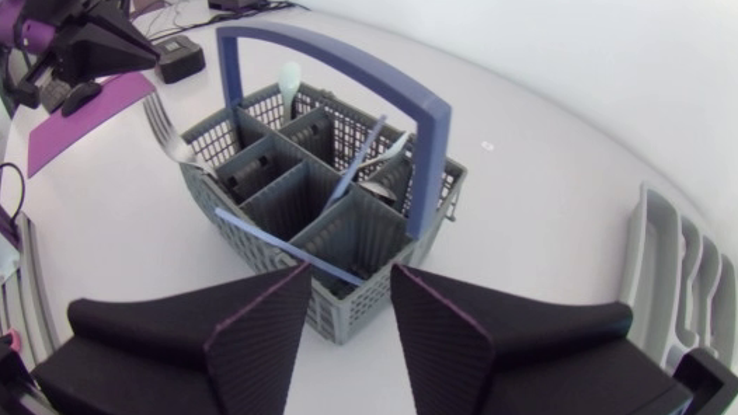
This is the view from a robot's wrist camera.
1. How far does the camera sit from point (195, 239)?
About 0.322 metres.
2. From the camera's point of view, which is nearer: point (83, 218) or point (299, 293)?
Point (299, 293).
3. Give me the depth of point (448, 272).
About 0.321 metres.
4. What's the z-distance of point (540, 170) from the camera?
About 0.433 metres.
